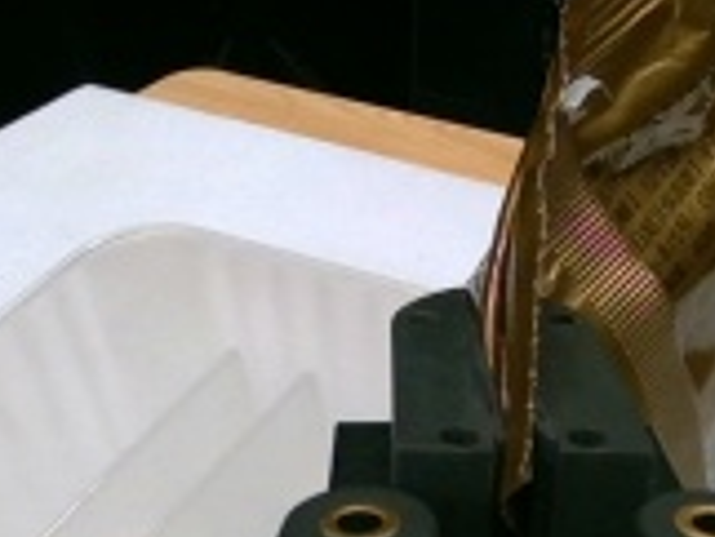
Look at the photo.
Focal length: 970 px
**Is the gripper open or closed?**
The gripper is closed on the edge of a wrapper.

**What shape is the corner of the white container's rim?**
Rounded

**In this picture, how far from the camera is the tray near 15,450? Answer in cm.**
Around 24.4 centimetres.

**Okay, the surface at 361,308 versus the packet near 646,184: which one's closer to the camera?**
The packet near 646,184 is closer.

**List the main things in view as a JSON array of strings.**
["white container", "gold wrapper", "black gripper", "wooden surface"]

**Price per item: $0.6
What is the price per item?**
$0.6

